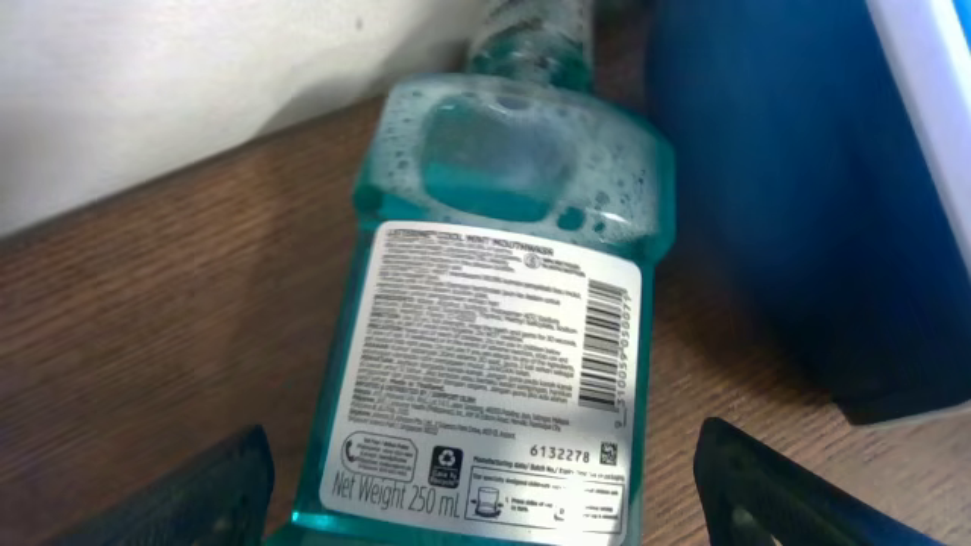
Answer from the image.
Q1. What translation, sideways and vertical only, points the jaws at the bottle? Answer in a sentence.
A1. The end effector points straight at the bottle after shifting 0.1 inches left and 1.8 inches up.

Q2. depth from camera for the bottle
Answer in a sentence.
A2. From where the picture was taken, the bottle is about 3.8 inches away.

